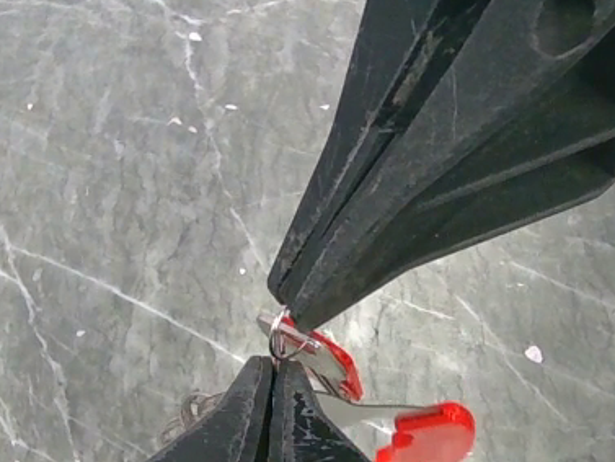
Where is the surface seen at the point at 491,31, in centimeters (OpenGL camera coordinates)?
(2.7, 2.9, -9.8)

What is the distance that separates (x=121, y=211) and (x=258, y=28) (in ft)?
0.578

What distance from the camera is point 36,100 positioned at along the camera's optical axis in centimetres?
48.6

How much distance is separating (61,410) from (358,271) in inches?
11.84

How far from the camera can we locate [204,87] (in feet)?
1.561

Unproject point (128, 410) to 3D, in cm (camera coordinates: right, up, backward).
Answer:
(-10.6, -10.6, -36.6)

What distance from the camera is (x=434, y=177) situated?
112 mm

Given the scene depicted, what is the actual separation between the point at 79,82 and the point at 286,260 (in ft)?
1.342

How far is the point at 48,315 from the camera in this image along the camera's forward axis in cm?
40.1

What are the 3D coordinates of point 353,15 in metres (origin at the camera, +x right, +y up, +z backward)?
(0.034, 0.159, -0.494)

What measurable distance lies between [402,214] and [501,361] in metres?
0.265

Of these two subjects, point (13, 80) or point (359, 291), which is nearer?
point (359, 291)

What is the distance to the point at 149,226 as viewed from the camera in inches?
16.71

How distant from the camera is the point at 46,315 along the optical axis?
0.401 m

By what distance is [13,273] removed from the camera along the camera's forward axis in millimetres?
418

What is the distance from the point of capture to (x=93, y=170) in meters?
0.450

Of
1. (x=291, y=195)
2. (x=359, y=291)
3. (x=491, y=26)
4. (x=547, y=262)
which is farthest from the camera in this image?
(x=291, y=195)

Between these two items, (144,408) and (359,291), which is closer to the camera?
(359,291)

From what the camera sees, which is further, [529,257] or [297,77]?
[297,77]

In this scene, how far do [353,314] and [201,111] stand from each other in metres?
0.189

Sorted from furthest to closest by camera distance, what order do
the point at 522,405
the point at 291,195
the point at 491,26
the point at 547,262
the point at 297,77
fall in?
1. the point at 297,77
2. the point at 291,195
3. the point at 547,262
4. the point at 522,405
5. the point at 491,26

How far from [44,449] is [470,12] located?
0.350m

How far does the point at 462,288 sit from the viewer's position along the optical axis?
0.383 m
